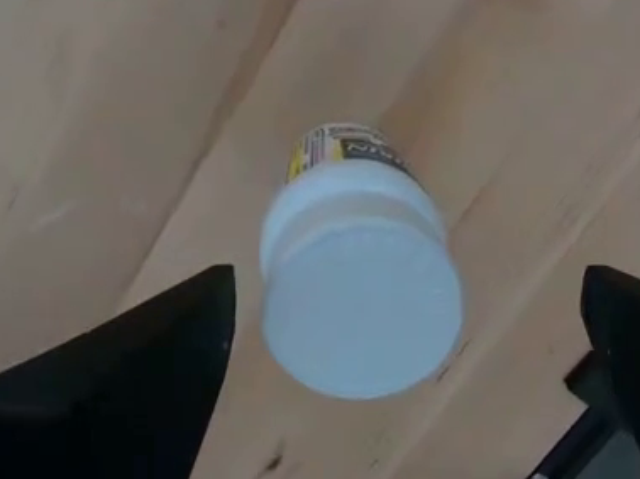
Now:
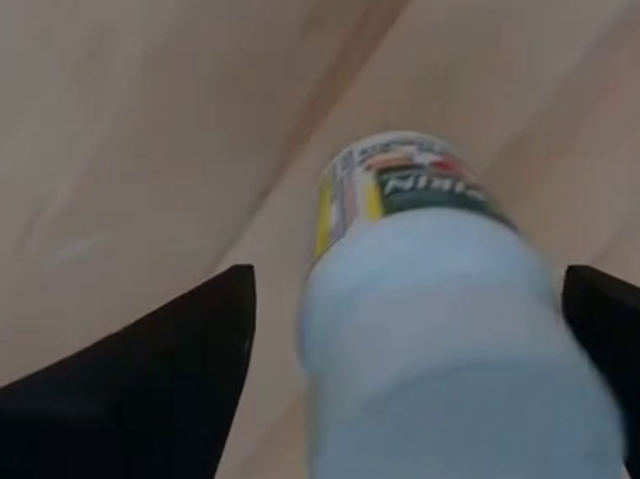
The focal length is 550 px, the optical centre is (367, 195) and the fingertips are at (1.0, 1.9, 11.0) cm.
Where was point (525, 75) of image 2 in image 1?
[397, 52]
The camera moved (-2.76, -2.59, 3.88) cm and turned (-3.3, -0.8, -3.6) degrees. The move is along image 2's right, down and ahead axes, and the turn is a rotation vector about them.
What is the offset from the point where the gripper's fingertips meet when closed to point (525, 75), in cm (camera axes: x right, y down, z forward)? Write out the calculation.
Same point in image 1: (397, 52)
Lens distortion: small
Corrected for the turn = (397, 52) rotated by (3.3, 0.8, 3.6) degrees = (415, 20)
Disparity in x = 415 − 525 = -110 px
Pixels from centre = 415 − 367 = 48 px
Depth = (focal length × move right − pixels from centre × move ahead) / disparity = (550 × (-2.76) − 48 × 3.88) / (-110) = (-1518 − 186.24) / (-110) = -1704.24 / (-110) = 15.5 cm
Right of the camera = (x − centre x) × depth / focal length = (525 − 367) × 15.5 / 550 = 4.5 cm
Down from the camera = (y − centre y) × depth / focal length = (75 − 195) × 15.5 / 550 = -3.4 cm
From the fingertips = (right, down, depth) − fingertips = (4.5, -3.4, 15.5) − (1.0, 1.9, 11.0) = (3.5, -5.3, 4.5) cm
If I closed now, would that point be between the fingertips? no
